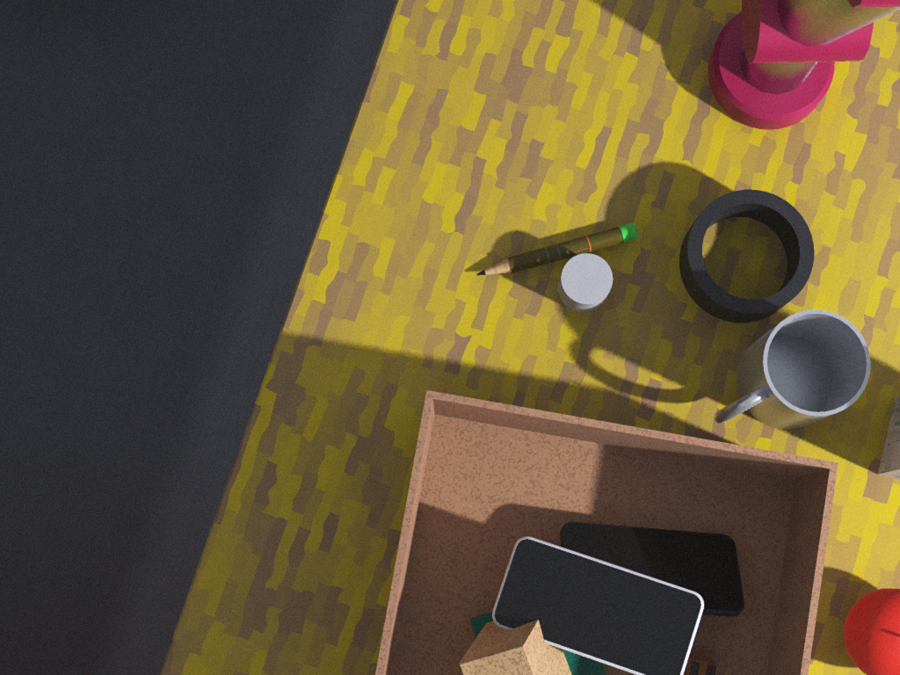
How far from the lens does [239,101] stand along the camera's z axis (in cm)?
209.9

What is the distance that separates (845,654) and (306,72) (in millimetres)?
1158

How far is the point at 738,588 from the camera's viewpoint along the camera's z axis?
122.3 centimetres

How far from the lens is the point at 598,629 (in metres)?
1.171

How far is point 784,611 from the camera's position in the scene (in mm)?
1215

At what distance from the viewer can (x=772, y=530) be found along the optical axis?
49.44 inches

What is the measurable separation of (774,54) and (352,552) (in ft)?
1.628

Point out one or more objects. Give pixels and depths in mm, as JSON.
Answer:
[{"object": "marker", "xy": [564, 250], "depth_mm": 1278}, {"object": "phone", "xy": [598, 608], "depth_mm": 1175}]

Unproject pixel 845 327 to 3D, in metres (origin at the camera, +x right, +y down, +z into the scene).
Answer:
(0.291, -0.007, 1.179)

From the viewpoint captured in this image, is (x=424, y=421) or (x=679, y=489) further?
(x=679, y=489)

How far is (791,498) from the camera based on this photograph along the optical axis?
125.9cm

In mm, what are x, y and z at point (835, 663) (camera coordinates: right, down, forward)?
(300, 253, 1244)

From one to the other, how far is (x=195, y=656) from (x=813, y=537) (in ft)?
1.579

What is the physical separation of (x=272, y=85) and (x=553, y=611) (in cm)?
111.1

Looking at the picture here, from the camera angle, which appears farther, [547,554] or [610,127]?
[610,127]

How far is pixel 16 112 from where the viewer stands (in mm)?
2098

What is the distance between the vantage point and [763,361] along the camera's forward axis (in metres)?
1.166

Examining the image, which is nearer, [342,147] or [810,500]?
[810,500]
